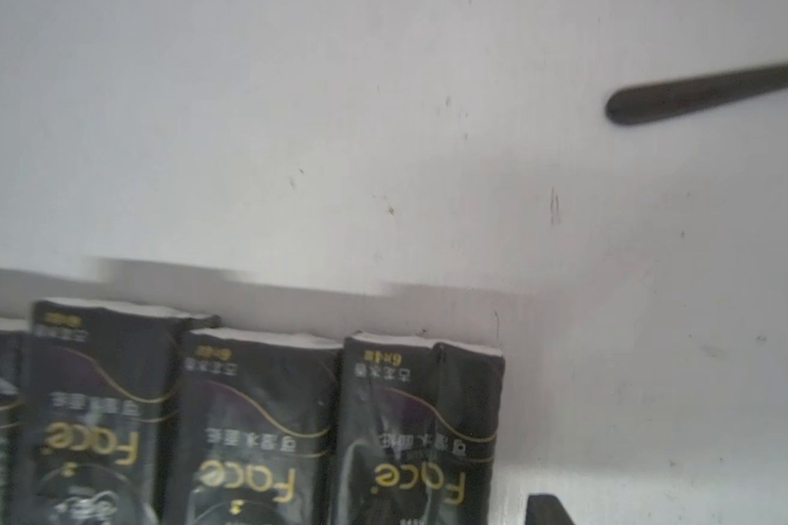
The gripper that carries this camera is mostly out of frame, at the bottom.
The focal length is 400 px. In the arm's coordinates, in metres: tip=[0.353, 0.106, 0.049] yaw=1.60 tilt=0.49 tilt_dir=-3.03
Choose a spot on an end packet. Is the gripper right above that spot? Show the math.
End packet: pixel (425, 455)
Where the gripper would land: (443, 487)
Error right in the image ≈ -0.005 m
Error up in the image ≈ 0.008 m
Image right, in the arm's axes = (cos(yaw), sin(yaw)) = (cos(1.60), sin(1.60)) = (-0.029, 1.000)
Image up, in the arm's axes = (-sin(yaw), cos(yaw)) = (-1.000, -0.029)
Move = error right × image right + error up × image up = -0.005 × (-0.029, 1.000) + 0.008 × (-1.000, -0.029) = (-0.008, -0.005) m
Goal = tip + move = (0.353, 0.106) + (-0.008, -0.005) = (0.345, 0.101) m
Length of the move = √((-0.008)² + (-0.005)²) = 0.009 m
Lined up (within 0.02 m)? 0.009 < 0.02, so yes
